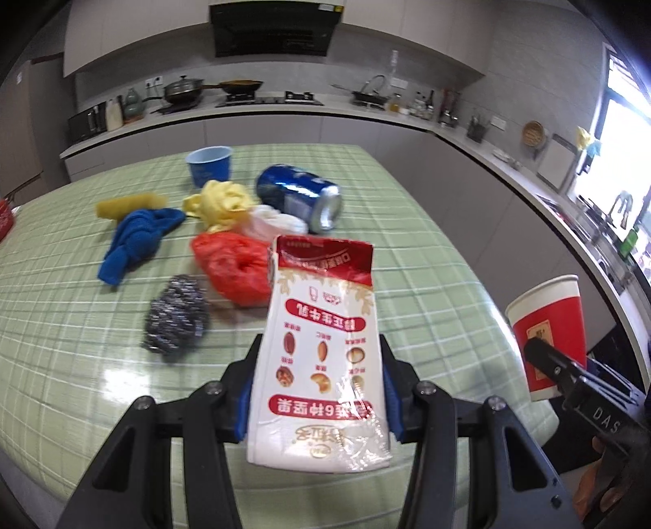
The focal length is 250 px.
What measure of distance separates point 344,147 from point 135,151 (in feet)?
5.272

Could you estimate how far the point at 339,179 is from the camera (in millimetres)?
432

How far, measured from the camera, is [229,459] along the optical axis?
133 millimetres

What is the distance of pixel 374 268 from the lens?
280 mm

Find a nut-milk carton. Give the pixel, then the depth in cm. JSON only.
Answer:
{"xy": [322, 358], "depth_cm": 9.2}

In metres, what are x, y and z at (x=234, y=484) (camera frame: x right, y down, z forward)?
(-0.058, 0.142, 0.120)

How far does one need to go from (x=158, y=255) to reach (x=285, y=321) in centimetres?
24.6

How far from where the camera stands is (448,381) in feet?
0.626

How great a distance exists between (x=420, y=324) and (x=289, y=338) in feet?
0.592

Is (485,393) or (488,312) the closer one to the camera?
(485,393)

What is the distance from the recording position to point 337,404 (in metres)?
0.080

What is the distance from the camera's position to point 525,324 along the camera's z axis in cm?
13.0

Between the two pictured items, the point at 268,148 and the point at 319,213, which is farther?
the point at 268,148

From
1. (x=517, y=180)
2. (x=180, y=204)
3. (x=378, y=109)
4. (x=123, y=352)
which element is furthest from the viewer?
(x=378, y=109)

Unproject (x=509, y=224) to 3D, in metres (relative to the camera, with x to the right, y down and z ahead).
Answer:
(1.055, -0.294, 1.050)

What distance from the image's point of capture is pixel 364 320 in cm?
10.4

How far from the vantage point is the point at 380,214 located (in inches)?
14.29

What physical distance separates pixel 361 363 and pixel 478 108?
8.365ft
